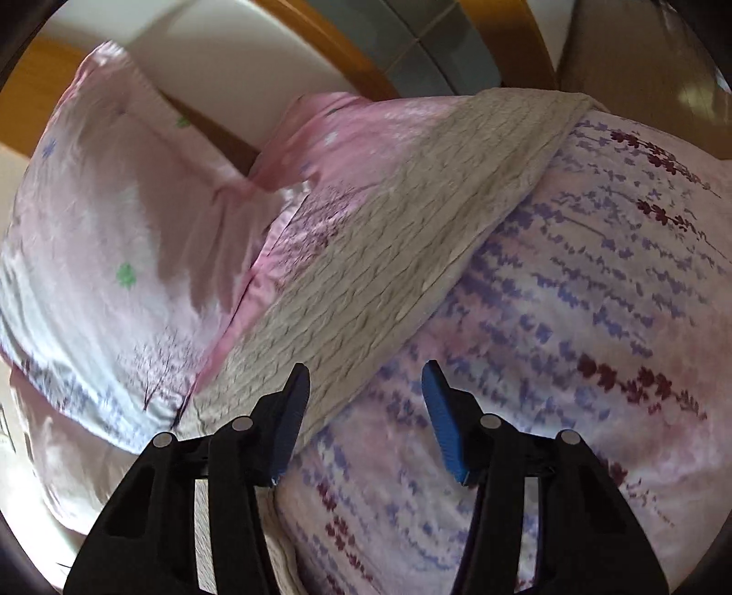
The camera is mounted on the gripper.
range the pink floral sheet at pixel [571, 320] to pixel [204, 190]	28 centimeters
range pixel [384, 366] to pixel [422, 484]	6 centimeters
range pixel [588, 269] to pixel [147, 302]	32 centimeters
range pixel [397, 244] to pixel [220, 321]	20 centimeters
